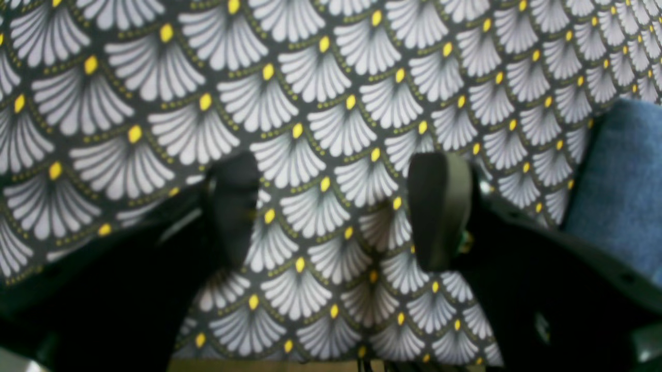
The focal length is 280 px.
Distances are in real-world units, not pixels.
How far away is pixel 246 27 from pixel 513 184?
6.16 inches

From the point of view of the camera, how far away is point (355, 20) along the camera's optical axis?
0.123m

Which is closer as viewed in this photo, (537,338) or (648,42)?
(537,338)

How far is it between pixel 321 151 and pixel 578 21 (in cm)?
16.7

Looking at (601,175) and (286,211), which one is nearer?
(286,211)

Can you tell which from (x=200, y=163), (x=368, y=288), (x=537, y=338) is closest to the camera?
(x=537, y=338)

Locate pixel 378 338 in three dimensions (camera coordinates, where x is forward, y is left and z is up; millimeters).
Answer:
(143, -22, -76)

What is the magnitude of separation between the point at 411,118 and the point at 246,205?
0.088 metres

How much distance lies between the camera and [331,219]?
0.130m

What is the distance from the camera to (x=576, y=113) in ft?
0.536

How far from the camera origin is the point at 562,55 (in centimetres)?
15.6

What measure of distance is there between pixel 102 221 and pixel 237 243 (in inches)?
2.37

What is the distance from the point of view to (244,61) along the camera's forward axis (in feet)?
0.371

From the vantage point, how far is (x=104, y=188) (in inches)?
4.13

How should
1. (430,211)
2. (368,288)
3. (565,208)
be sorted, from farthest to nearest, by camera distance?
1. (565,208)
2. (368,288)
3. (430,211)

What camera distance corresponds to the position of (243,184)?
0.091 meters

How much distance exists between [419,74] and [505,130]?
0.197 feet

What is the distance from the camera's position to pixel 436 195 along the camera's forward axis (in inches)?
3.27

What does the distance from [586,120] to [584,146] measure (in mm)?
16

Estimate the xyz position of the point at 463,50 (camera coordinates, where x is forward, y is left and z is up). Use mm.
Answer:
(138, -63, 68)

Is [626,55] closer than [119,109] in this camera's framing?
No

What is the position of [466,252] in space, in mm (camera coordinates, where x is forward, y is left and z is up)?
(84, -39, -19)

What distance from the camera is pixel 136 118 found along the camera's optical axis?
0.105m
